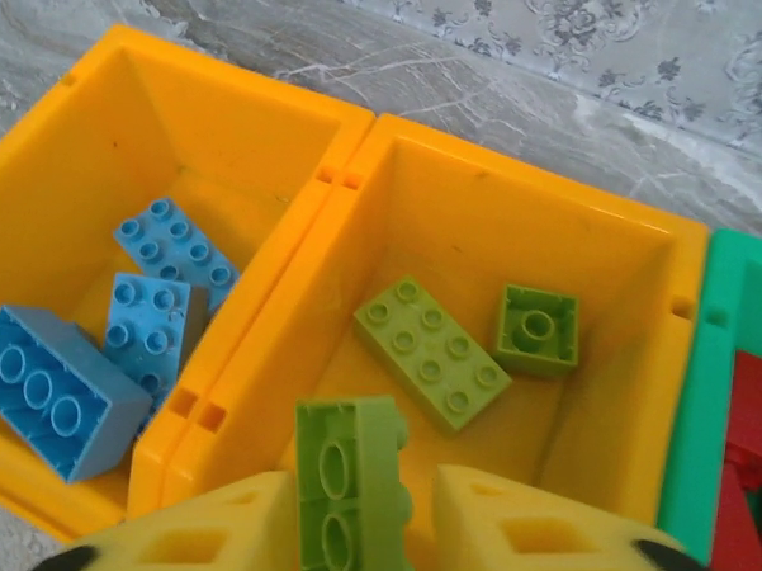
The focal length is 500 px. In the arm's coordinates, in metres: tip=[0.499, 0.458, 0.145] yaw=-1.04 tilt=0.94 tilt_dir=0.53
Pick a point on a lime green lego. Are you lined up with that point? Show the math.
Lime green lego: pixel (350, 501)
Spot straight below the gripper: (363, 492)
Offset right in the picture: about -0.002 m
Offset up in the picture: about -0.002 m
Picture right, in the arm's axes = (cos(yaw), sin(yaw)) = (cos(-1.04), sin(-1.04)) = (0.506, -0.862)
Picture up, in the arm's axes = (-sin(yaw), cos(yaw)) = (0.862, 0.506)
Move = offset right * picture right + offset up * picture up = -0.002 * (0.506, -0.862) + (-0.002) * (0.862, 0.506) = (-0.003, 0.001) m
New position = tip + move = (0.499, 0.458) + (-0.003, 0.001) = (0.496, 0.459) m
Distance to move = sqrt((-0.003)^2 + 0.001^2) = 0.003 m
Lined up (within 0.02 m)? 0.003 < 0.02, so yes
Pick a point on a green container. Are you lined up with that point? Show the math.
Green container: pixel (705, 420)
Spot straight below the gripper: (363, 492)
Offset right in the picture: about 0.094 m
Offset up in the picture: about 0.021 m
Picture right, in the arm's axes = (cos(yaw), sin(yaw)) = (cos(-1.04), sin(-1.04)) = (0.506, -0.862)
Picture up, in the arm's axes = (-sin(yaw), cos(yaw)) = (0.862, 0.506)
Move = offset right * picture right + offset up * picture up = 0.094 * (0.506, -0.862) + 0.021 * (0.862, 0.506) = (0.066, -0.070) m
New position = tip + move = (0.499, 0.458) + (0.066, -0.070) = (0.565, 0.388) m
Distance to move = sqrt(0.066^2 + (-0.070)^2) = 0.096 m
Lined up (within 0.02 m)? 0.096 >= 0.02, so no
